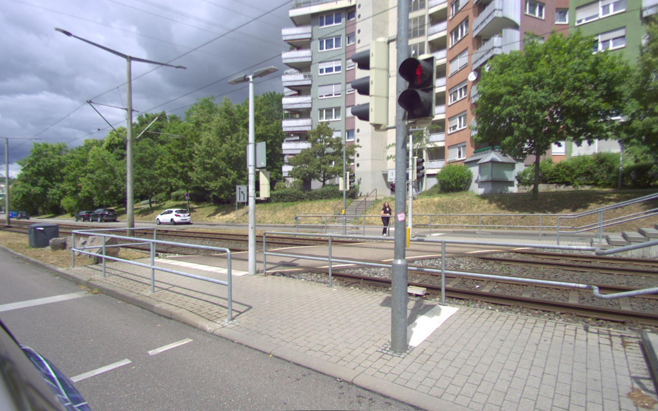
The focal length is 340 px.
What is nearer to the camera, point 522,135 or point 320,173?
point 522,135

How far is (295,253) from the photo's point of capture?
10.1 meters

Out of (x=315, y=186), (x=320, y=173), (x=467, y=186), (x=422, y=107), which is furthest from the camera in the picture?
(x=315, y=186)

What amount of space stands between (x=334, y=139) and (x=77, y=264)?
28.9 m

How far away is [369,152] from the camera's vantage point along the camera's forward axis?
38.1 m

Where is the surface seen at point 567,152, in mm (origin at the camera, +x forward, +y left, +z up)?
(29838, -21279, 4397)

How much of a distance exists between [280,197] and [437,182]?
16799mm

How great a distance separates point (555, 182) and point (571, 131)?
29.1 feet

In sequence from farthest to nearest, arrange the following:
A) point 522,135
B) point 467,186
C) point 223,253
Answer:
point 467,186 → point 522,135 → point 223,253

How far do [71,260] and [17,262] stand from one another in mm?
3527

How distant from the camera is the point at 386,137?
3896 centimetres

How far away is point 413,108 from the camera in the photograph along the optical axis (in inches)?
128

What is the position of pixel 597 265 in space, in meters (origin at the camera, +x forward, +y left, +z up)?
(7.55, -6.04, -1.33)

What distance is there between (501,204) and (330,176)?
17.2 metres

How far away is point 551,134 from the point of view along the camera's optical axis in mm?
17726

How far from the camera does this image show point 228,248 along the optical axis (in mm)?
11956

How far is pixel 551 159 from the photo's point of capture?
84.2 feet

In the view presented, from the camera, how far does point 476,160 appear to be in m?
28.0

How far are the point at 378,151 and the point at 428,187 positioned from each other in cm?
675

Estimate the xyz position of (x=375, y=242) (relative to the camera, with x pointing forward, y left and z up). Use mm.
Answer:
(12344, -1847, -1329)

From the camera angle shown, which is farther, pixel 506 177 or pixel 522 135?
pixel 506 177

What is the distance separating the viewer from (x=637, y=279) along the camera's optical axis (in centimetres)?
640
